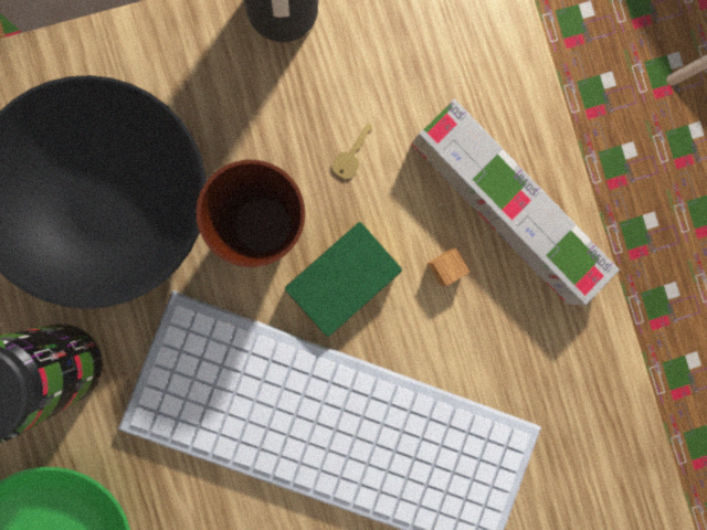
Distance of the key located at (349, 158) relative to the block located at (449, 267)?
A. 5 inches
B. 2 inches
C. 9 inches
D. 3 inches
A. 5 inches
Next, the distance between the keyboard located at (325, 423) and the cup located at (251, 213).
A. 2 inches
B. 8 inches
C. 4 inches
B. 8 inches
What's the z-distance of the cup located at (251, 213) from the camera?
A. 21 inches
B. 15 inches
A. 21 inches
how far is the spot at (99, 366) from the spot at (167, 240) in real life
A. 5 inches
B. 16 inches
C. 11 inches
D. 7 inches
A. 5 inches
